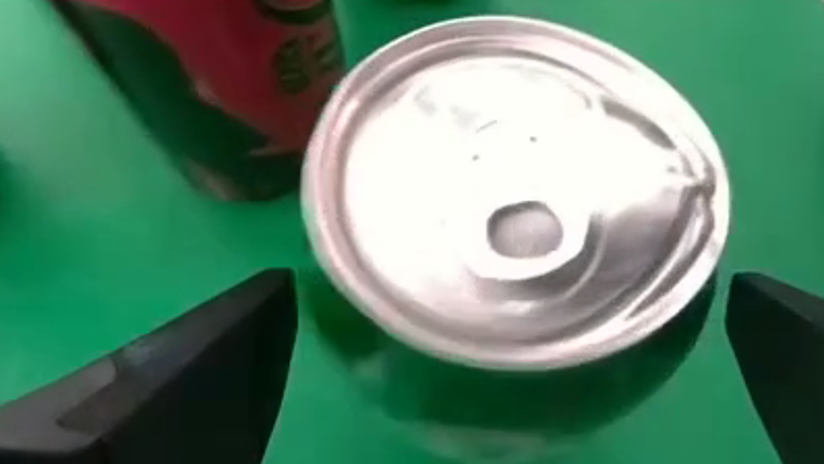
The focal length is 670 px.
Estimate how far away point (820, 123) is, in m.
0.238
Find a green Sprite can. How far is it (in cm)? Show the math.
Position in the image: (514, 185)
Edge pixels: (351, 73), (660, 382)
Size in pixels = sqrt((660 - 351)^2 + (382 - 73)^2) = 437 px
True size ≈ 6.0 cm
Distance = focal length * true size / size in pixels = 670 * 6.0 / 437 = 9.2 cm
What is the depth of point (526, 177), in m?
0.089
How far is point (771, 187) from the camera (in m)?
0.226
